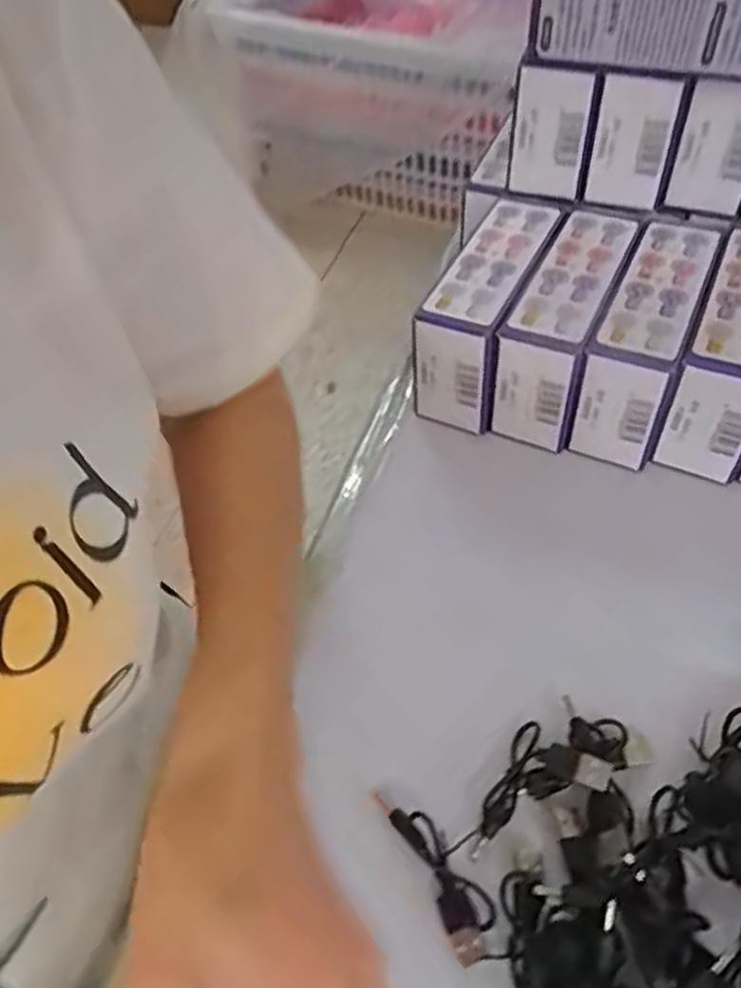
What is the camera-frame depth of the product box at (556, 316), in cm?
45.5
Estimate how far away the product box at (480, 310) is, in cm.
46.5
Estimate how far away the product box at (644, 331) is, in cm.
44.3
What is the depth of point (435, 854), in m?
0.301
